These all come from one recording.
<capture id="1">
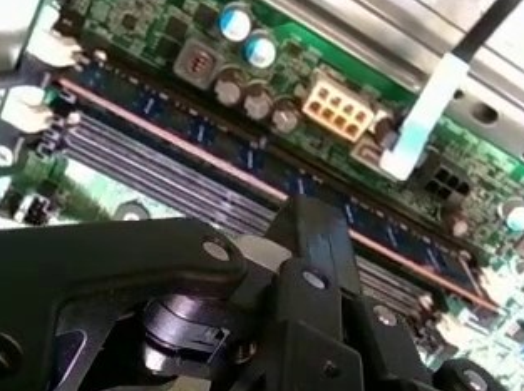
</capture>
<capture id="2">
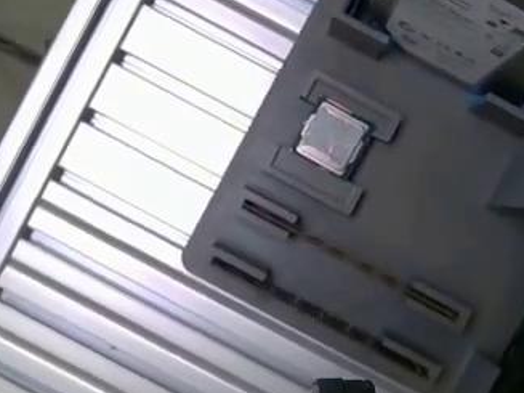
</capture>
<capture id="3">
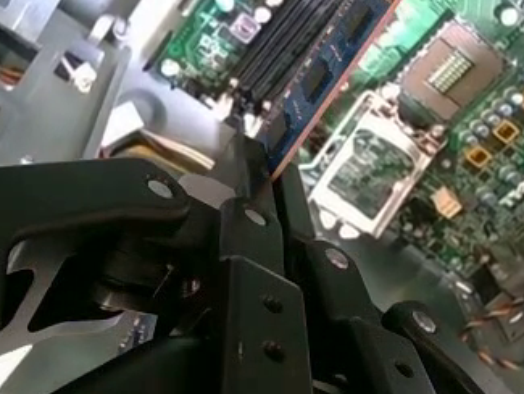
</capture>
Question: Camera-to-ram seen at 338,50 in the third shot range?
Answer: 13.9 cm

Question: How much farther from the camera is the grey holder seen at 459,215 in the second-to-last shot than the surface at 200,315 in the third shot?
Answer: 26.5 cm

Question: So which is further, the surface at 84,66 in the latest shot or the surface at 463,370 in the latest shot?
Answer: the surface at 84,66 in the latest shot

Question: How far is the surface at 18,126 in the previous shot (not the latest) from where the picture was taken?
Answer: 38.2 cm

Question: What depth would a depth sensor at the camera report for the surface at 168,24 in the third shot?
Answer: 30.4 cm

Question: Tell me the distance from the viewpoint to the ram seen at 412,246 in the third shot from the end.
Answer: 19.5 cm

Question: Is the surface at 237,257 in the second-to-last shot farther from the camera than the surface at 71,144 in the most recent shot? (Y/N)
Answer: Y

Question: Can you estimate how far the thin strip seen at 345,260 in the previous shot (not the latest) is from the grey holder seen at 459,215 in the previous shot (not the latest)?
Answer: 7.1 cm

